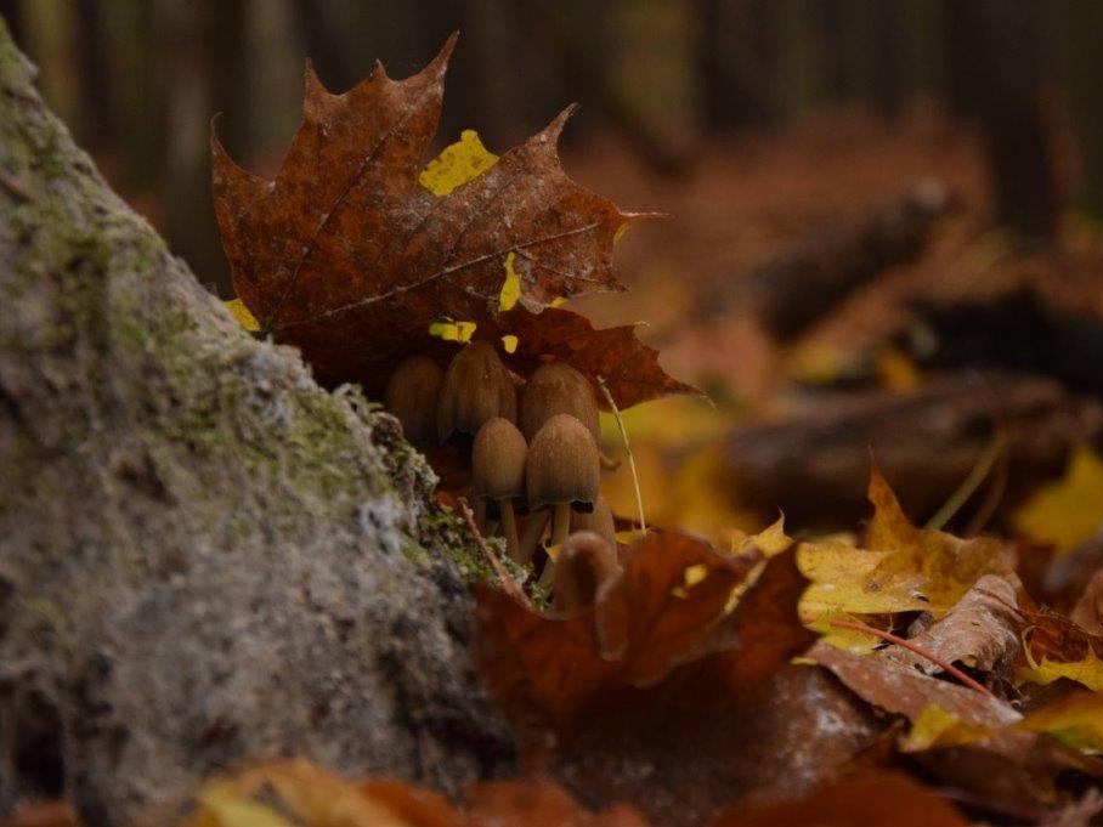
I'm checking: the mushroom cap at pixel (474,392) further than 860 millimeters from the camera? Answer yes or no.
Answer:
no
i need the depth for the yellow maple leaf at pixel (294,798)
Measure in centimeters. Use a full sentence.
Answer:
From the lens, the yellow maple leaf at pixel (294,798) is about 42.8 centimeters away.
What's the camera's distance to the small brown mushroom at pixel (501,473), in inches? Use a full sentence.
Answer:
The estimated depth of the small brown mushroom at pixel (501,473) from the camera is 21.5 inches.
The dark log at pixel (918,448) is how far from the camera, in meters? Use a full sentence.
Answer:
Seen from the camera, the dark log at pixel (918,448) lies at a depth of 1.211 meters.
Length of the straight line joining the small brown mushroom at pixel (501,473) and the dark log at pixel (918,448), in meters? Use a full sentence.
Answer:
distance from the small brown mushroom at pixel (501,473) to the dark log at pixel (918,448) is roughly 0.698 meters
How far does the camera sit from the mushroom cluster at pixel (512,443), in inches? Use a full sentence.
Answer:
The camera is separated from the mushroom cluster at pixel (512,443) by 21.5 inches.
